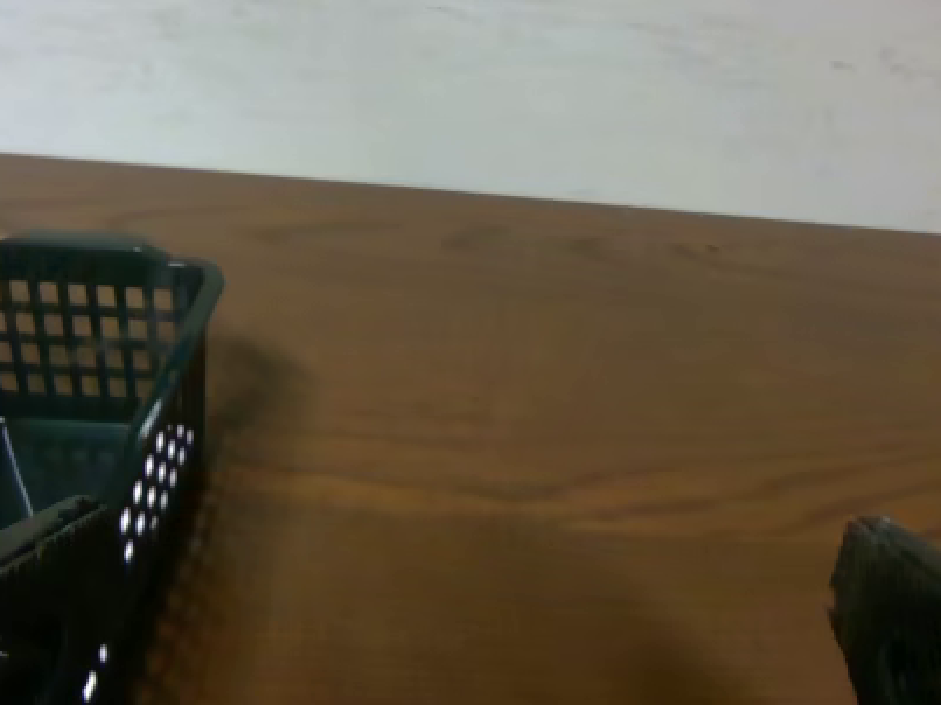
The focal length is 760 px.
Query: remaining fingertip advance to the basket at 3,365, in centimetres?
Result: about 21.3 centimetres
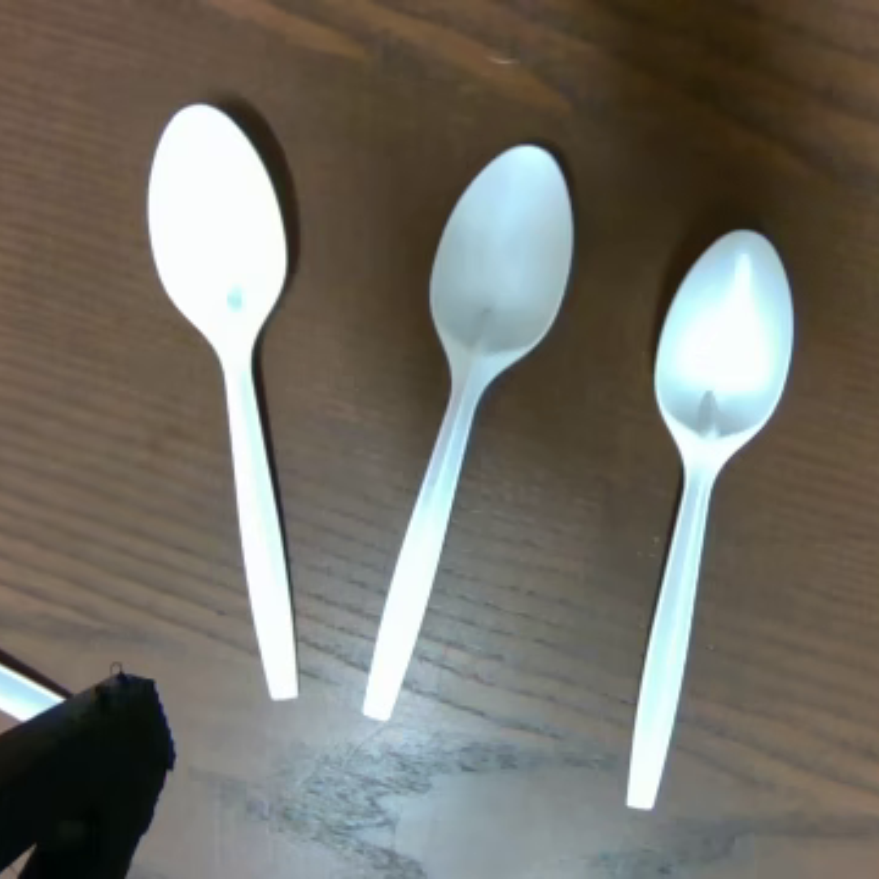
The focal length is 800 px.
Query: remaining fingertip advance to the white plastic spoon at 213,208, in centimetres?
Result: about 15.7 centimetres
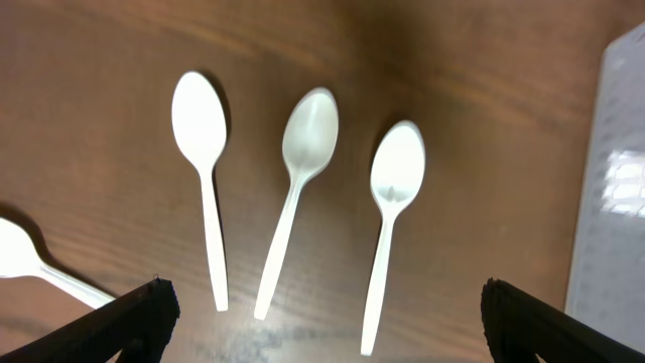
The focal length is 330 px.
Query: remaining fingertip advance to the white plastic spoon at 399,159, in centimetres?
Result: about 14.9 centimetres
